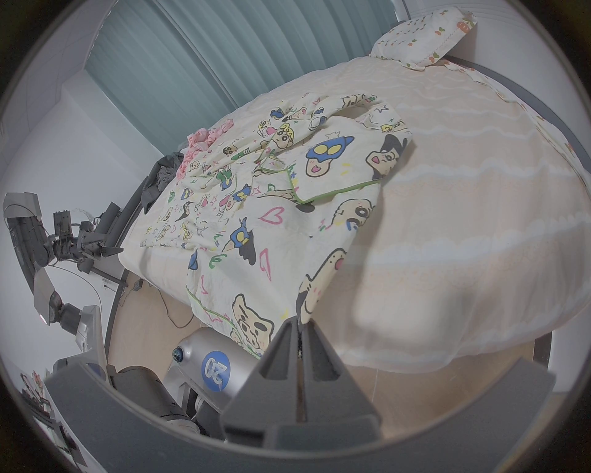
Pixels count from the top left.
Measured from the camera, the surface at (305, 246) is 12 cm away.
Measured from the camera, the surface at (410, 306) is 8 cm away.
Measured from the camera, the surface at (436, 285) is 8 cm away.
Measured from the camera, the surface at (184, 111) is 133 cm away.
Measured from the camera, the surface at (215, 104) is 129 cm away.
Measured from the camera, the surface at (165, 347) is 70 cm away.
